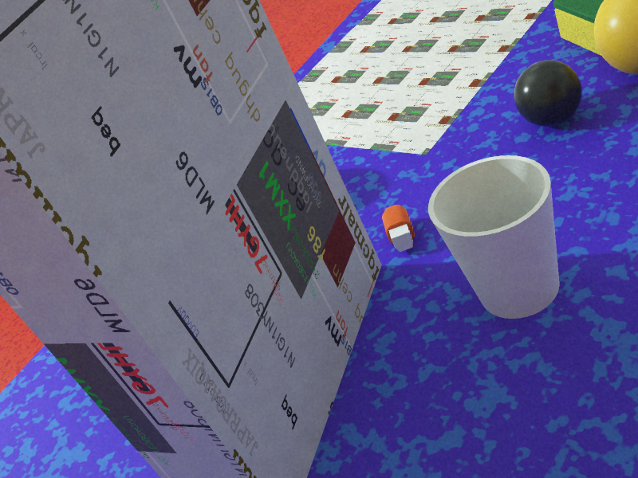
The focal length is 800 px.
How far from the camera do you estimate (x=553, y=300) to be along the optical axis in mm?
464

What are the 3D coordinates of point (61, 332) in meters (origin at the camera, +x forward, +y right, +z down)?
(0.345, -0.111, 0.040)

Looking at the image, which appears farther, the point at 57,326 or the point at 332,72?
the point at 332,72

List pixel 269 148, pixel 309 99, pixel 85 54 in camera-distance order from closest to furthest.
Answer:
pixel 85 54, pixel 269 148, pixel 309 99

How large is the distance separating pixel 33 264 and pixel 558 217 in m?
0.33

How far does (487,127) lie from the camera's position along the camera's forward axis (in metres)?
0.62

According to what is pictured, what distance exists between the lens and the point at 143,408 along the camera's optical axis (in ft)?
1.22

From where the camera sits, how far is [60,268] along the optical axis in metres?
0.31

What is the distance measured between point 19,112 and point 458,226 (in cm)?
26.8

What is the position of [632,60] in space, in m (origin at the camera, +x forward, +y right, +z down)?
(0.564, 0.220, -0.126)

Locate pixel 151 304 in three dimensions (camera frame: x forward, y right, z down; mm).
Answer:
(335, -70, 27)

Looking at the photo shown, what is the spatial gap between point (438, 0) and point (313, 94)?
0.568 ft

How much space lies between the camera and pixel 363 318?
51.4 centimetres

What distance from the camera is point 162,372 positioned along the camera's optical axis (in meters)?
0.34

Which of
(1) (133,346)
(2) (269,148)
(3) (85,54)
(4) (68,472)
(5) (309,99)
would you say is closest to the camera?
(3) (85,54)

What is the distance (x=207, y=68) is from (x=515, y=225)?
0.17m

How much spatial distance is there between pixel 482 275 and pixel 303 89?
0.40 metres

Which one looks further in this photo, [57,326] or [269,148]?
[269,148]

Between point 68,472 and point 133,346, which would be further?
point 68,472

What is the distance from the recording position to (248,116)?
0.41 m

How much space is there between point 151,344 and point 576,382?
0.22m

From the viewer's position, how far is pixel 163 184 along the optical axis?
1.140ft

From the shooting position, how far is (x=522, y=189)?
46.1cm
